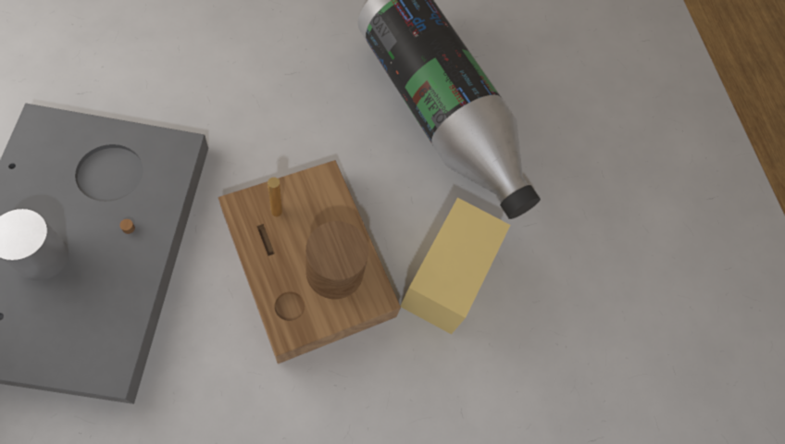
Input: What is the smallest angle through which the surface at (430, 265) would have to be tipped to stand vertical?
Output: 90°.
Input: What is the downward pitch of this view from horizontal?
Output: 66°.
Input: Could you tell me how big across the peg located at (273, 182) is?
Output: 8 millimetres.
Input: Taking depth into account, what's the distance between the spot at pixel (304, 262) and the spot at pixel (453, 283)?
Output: 113 millimetres.
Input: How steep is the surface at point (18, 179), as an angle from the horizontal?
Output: 0°.
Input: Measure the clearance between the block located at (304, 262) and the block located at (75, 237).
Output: 25 millimetres.
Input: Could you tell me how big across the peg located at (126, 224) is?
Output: 9 millimetres.
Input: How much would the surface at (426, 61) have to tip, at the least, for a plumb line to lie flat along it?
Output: 61°.
